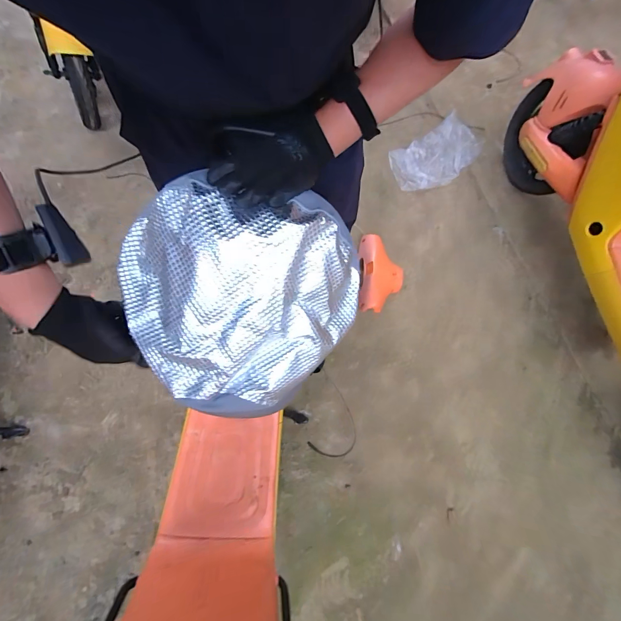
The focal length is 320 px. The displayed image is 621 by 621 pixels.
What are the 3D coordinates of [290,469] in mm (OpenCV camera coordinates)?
(-69, 542, 1085)

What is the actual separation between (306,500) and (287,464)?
12.8 cm

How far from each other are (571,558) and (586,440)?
1.191ft

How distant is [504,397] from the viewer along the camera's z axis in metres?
1.134

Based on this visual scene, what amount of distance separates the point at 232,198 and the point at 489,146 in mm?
1470

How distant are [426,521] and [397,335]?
0.619 metres

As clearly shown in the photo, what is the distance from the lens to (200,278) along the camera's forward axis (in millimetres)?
368

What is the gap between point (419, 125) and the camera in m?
1.408

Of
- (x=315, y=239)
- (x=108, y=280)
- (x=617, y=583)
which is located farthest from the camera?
(x=108, y=280)

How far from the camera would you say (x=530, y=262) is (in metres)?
1.270

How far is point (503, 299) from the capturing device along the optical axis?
1.234m

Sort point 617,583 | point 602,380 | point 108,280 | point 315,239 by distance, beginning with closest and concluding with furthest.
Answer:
point 315,239 → point 617,583 → point 602,380 → point 108,280

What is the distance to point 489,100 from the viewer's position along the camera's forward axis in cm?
149.2

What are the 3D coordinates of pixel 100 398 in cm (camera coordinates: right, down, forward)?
(-79.1, 33.1, 119.4)

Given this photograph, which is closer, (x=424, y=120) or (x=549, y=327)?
(x=549, y=327)

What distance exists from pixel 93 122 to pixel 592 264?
1979 mm

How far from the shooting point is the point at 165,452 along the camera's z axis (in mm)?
1122

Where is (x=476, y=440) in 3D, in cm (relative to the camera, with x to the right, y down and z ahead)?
(56.5, 44.0, 108.0)

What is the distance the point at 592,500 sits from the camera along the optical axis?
3.336 ft

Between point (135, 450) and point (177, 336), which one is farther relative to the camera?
point (135, 450)

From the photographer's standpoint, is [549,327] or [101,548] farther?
[549,327]

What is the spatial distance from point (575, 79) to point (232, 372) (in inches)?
55.60

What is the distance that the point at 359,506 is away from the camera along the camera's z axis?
3.453 ft
